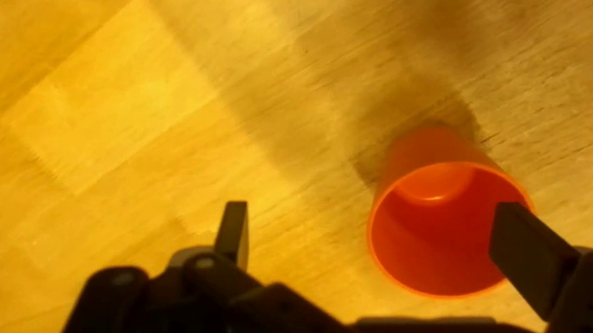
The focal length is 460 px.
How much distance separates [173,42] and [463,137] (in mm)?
188

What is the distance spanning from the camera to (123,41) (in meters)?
0.29

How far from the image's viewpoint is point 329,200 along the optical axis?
0.32 metres

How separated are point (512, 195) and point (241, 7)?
0.599 ft

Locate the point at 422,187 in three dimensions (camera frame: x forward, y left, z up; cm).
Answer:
(29.6, -8.1, -1.3)

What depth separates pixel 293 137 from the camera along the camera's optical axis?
0.30 m

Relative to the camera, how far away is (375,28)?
266 millimetres

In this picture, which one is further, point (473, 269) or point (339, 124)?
point (339, 124)

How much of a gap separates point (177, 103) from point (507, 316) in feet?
0.91

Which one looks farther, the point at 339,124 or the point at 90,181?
the point at 90,181

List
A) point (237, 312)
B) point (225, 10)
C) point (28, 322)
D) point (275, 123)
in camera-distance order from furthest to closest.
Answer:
point (28, 322) → point (275, 123) → point (225, 10) → point (237, 312)

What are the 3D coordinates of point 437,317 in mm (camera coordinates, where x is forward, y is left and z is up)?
(341, -105, -113)

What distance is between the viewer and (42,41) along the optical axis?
0.985 ft

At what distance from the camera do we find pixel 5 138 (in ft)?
1.10

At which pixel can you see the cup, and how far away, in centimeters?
(417,242), 26.5 centimeters

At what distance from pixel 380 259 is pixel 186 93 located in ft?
0.54

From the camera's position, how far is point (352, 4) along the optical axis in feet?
0.86

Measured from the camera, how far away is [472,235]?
25.8 centimetres
